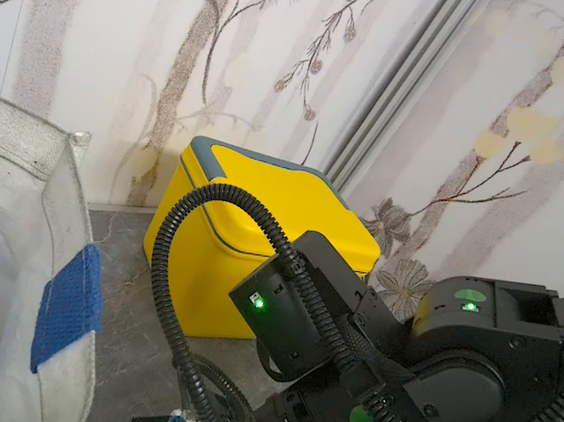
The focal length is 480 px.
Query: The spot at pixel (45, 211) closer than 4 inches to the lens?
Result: No
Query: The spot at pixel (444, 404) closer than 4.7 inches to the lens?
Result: No
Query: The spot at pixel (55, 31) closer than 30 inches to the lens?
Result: Yes
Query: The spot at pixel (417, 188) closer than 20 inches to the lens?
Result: No
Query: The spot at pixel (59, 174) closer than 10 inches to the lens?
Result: Yes
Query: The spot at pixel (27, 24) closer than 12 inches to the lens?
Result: No
